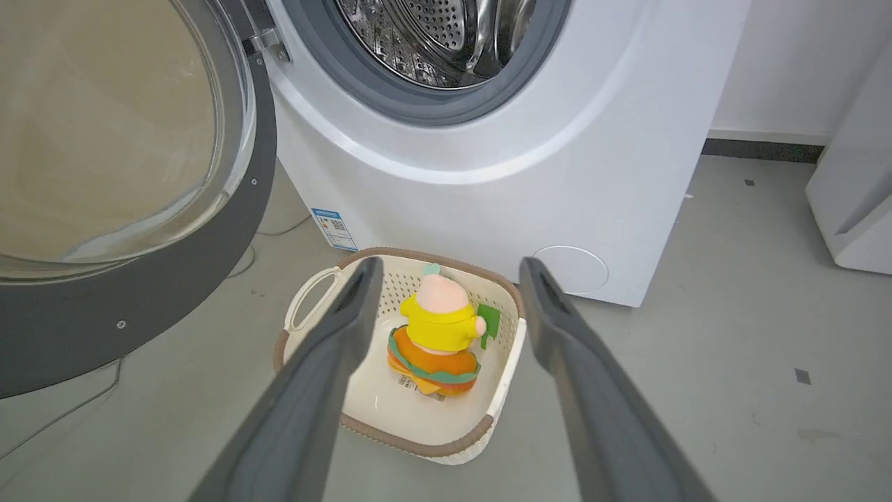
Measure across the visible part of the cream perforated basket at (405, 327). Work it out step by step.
Actual size ≈ 24.9 cm
Opposite edges: (368, 437), (431, 255)
Size in pixels = √((431 - 368)² + (437 - 255)²) = 193 px
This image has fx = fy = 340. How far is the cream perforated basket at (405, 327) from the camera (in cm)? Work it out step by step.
Distance = focal length × actual size / size in pixels = 340 × 24.9 / 193 = 43.9 cm
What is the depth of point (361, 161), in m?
0.52
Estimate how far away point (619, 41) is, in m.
0.31
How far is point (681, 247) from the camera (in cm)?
62.8
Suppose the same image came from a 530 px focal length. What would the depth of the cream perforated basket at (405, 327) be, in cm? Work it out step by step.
Distance = focal length × actual size / size in pixels = 530 × 24.9 / 193 = 68.4 cm
